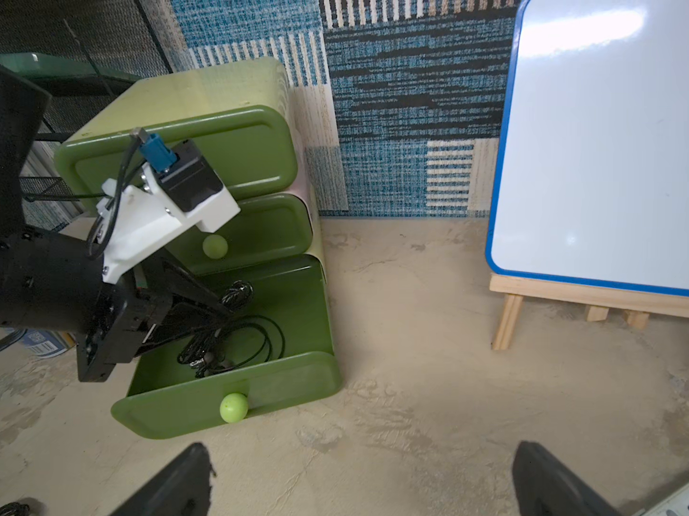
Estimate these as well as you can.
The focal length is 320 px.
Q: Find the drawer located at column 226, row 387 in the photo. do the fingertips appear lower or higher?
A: Lower.
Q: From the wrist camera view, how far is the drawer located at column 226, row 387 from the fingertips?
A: 0.232 m.
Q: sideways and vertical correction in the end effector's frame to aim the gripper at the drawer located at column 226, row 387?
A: 0.125 m to the left and 0.120 m down.
